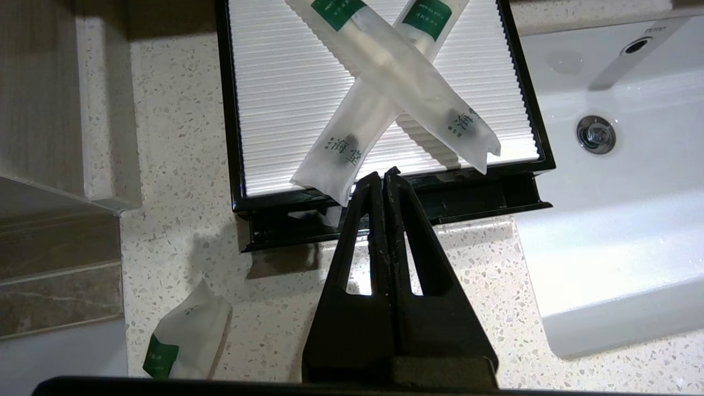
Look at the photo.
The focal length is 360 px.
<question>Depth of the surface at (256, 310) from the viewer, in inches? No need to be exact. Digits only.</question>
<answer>11</answer>
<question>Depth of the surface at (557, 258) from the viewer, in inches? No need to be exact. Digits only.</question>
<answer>17</answer>
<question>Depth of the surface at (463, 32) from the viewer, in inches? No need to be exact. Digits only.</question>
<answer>10</answer>
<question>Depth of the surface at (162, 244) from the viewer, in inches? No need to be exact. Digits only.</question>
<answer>11</answer>
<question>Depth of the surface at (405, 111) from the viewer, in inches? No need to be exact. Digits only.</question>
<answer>9</answer>
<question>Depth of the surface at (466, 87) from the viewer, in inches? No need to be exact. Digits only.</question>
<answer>10</answer>
